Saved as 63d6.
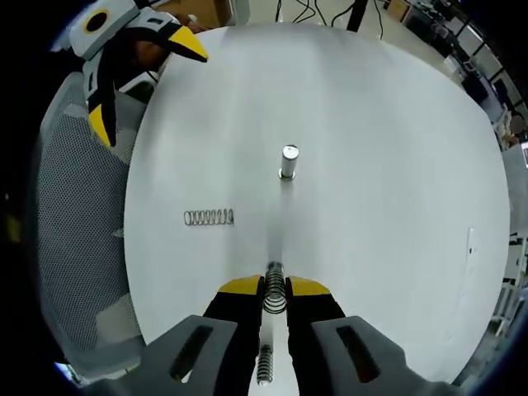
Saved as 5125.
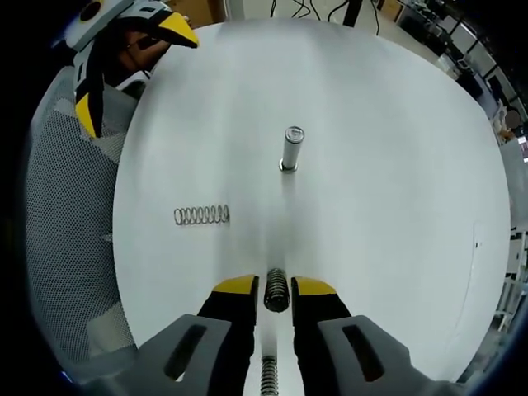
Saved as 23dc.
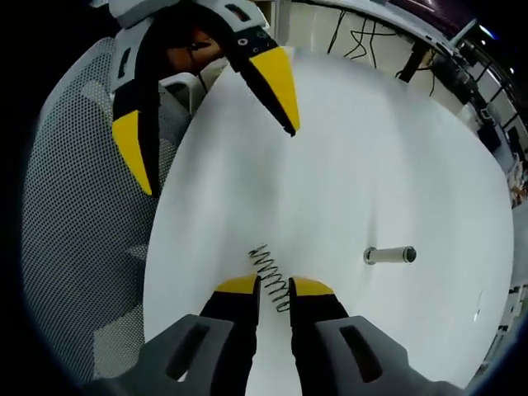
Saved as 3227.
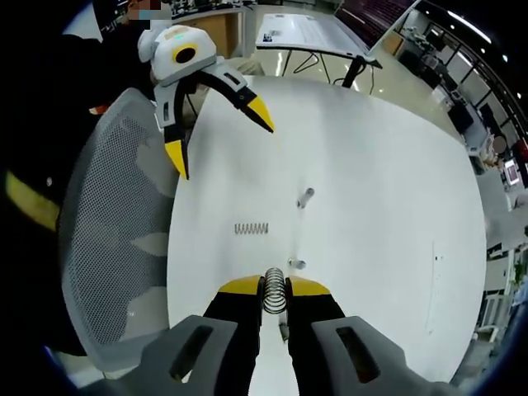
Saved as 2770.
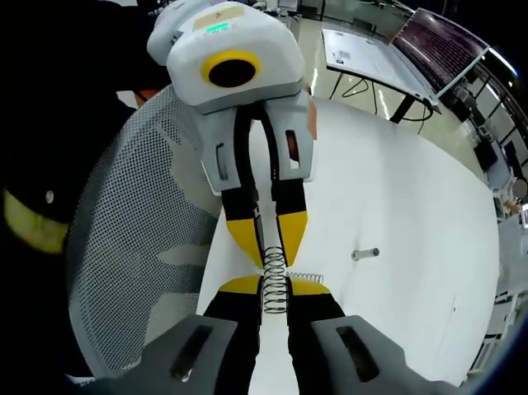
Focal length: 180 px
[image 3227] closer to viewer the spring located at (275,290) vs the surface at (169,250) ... spring located at (275,290)
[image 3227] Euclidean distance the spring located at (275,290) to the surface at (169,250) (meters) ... 0.225
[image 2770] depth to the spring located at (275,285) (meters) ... 0.116
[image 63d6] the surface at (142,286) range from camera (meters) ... 0.165
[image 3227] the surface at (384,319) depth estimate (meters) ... 0.229
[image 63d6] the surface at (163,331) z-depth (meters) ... 0.155
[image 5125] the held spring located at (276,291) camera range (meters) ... 0.102
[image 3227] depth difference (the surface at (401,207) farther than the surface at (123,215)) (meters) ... 0.094
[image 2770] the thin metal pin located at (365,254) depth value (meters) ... 0.204
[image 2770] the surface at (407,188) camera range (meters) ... 0.290
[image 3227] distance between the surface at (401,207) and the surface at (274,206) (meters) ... 0.277
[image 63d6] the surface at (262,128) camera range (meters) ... 0.187
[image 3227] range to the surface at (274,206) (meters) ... 0.285
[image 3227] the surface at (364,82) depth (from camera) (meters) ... 1.653
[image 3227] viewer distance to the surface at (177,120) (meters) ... 0.171
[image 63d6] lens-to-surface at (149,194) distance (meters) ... 0.181
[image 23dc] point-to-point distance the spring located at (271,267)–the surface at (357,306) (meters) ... 0.093
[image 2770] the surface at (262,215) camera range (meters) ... 0.265
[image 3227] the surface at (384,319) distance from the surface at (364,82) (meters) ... 2.505
